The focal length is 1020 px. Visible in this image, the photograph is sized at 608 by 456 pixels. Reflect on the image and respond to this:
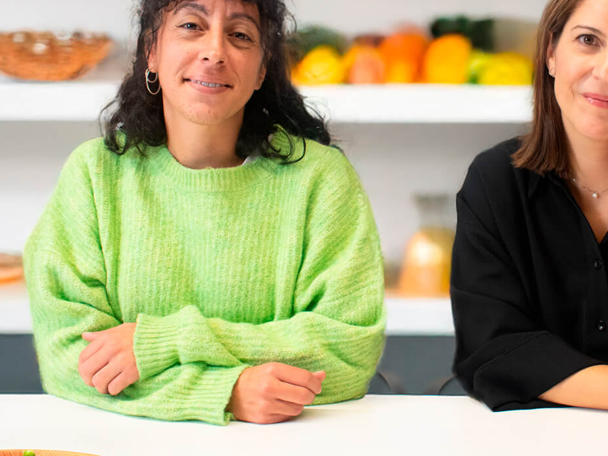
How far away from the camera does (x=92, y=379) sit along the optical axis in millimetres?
1367

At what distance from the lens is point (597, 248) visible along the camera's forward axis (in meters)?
1.50

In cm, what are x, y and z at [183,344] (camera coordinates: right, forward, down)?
(-16, 137, 15)

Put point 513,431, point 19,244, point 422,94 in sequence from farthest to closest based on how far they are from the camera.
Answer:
point 19,244 > point 422,94 > point 513,431

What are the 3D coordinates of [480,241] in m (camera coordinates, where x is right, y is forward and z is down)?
(0.26, 1.51, 0.02)

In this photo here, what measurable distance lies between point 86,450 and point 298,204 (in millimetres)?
500

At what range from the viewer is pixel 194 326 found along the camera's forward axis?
1.38 metres

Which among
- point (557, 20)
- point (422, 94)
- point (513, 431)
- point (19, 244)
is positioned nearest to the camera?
point (513, 431)

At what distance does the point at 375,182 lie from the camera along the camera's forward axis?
9.20ft

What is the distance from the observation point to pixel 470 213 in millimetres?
1545

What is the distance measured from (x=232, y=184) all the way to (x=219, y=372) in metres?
0.33

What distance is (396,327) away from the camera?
8.24 feet

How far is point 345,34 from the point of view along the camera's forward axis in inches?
107

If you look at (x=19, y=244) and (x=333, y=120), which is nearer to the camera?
(x=333, y=120)

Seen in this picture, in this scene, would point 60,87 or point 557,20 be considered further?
point 60,87

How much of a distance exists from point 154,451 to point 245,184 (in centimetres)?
49

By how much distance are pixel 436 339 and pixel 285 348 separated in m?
1.17

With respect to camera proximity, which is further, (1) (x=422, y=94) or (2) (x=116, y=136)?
(1) (x=422, y=94)

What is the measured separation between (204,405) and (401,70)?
1.46 meters

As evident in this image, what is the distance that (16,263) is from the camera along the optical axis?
2.83 meters

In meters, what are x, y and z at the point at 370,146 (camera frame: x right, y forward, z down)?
(0.18, 2.78, -0.22)

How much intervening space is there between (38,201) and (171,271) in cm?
151

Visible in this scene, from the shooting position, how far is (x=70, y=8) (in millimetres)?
2812
